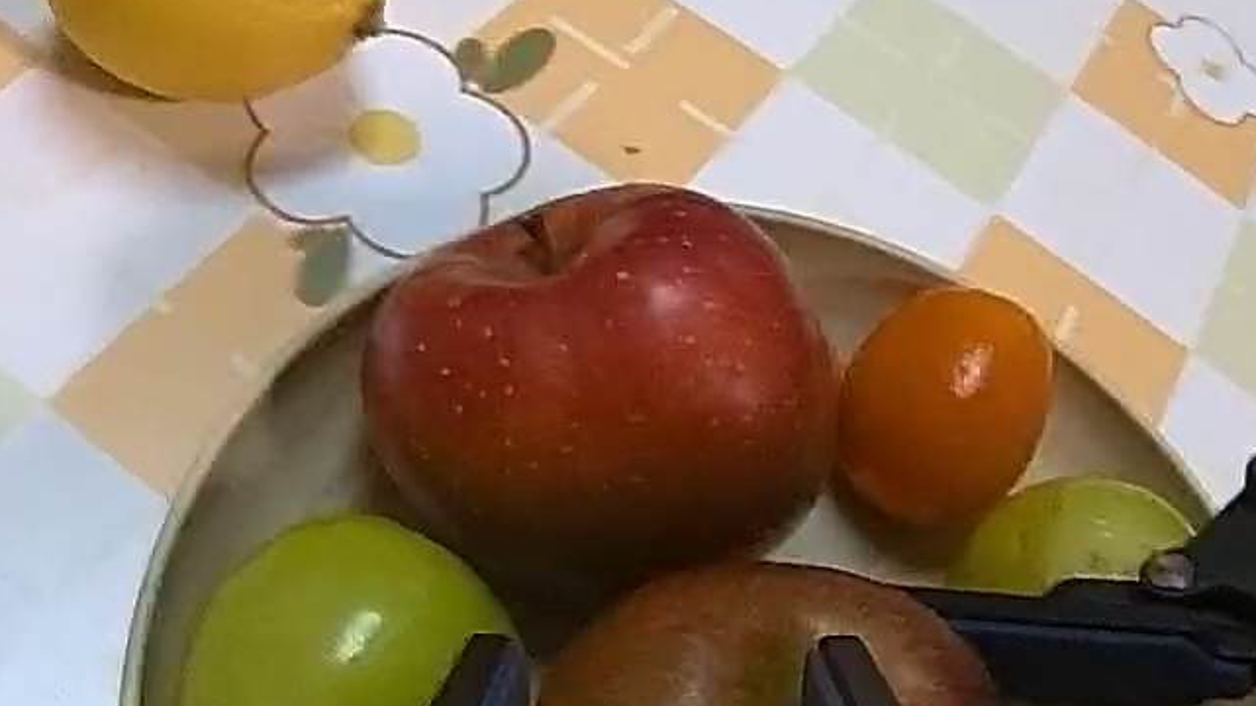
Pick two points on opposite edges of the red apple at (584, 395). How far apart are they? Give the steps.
Actual span ≈ 6.2 cm
Opposite edges: (376, 455), (817, 329)
Apparent span = √((817 - 376)² + (455 - 329)²) = 459 px
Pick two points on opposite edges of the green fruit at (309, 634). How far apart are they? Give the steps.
Actual span ≈ 4.1 cm
Opposite edges: (185, 663), (491, 594)
Apparent span = √((491 - 185)² + (663 - 594)²) = 314 px
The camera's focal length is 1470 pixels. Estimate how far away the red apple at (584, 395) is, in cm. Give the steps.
Distance = focal length × actual span / apparent span = 1470 × 6.2 / 459 = 19.9 cm
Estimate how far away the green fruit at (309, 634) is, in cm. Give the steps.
Distance = focal length × actual span / apparent span = 1470 × 4.1 / 314 = 19.2 cm
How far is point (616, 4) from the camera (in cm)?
32.3
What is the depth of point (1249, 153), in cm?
37.0
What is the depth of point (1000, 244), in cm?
32.0
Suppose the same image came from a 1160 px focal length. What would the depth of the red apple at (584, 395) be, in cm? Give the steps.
Distance = focal length × actual span / apparent span = 1160 × 6.2 / 459 = 15.7 cm
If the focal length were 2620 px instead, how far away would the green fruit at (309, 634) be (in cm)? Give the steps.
Distance = focal length × actual span / apparent span = 2620 × 4.1 / 314 = 34.2 cm
